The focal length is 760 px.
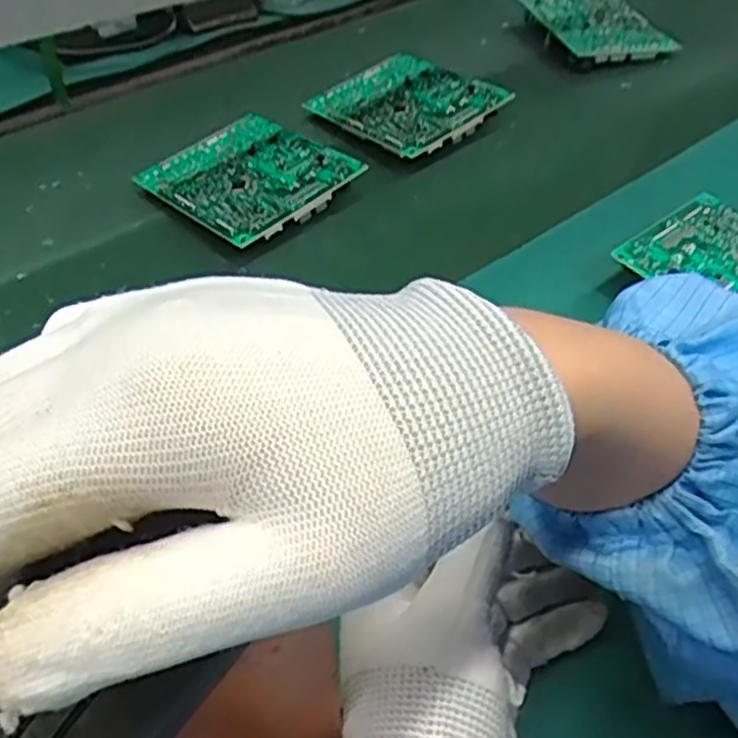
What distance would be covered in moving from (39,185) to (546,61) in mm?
470

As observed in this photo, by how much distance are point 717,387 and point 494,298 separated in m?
0.317

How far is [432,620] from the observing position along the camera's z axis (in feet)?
0.805

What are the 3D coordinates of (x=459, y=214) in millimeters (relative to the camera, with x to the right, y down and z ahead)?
(72, -124, 609)

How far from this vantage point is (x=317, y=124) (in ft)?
2.134

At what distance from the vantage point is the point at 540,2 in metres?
0.767

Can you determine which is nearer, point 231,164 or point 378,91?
point 231,164

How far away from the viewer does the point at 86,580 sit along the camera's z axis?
5.37 inches

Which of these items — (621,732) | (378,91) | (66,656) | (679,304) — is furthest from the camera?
(378,91)

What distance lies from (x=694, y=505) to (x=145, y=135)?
567 mm

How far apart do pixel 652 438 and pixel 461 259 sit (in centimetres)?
41.4

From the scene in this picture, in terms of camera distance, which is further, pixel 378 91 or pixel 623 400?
pixel 378 91

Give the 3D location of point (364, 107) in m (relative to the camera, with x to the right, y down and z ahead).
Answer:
(-0.004, -0.223, 0.646)

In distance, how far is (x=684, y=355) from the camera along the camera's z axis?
222 mm

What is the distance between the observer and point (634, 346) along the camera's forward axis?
0.713 feet

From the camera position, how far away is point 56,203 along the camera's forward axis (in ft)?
1.885

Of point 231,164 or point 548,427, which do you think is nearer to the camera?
point 548,427

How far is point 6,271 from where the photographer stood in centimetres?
52.3

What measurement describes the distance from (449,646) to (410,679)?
0.62 inches

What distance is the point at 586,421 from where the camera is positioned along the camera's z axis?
0.724 ft

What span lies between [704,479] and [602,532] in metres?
0.037

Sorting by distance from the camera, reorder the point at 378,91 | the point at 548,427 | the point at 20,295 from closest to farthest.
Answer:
the point at 548,427
the point at 20,295
the point at 378,91

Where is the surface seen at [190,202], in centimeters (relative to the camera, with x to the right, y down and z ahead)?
(-12.9, -12.0, 54.9)
